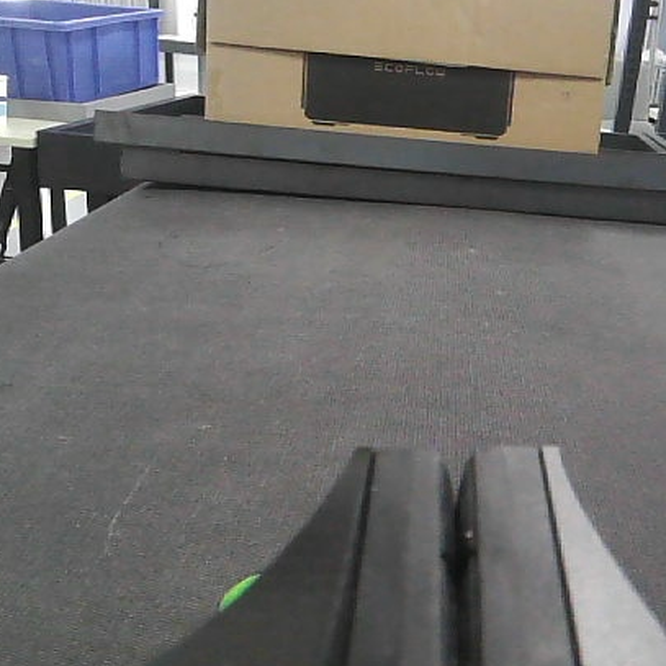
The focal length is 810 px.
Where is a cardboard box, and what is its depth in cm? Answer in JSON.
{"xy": [413, 36], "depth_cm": 89.6}
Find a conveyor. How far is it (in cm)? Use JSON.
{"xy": [429, 323], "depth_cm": 60.6}
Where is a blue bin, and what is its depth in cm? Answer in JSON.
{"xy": [49, 51], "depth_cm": 139.5}
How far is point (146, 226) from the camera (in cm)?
79.4
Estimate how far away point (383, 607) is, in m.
0.08
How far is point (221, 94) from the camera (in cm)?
91.2
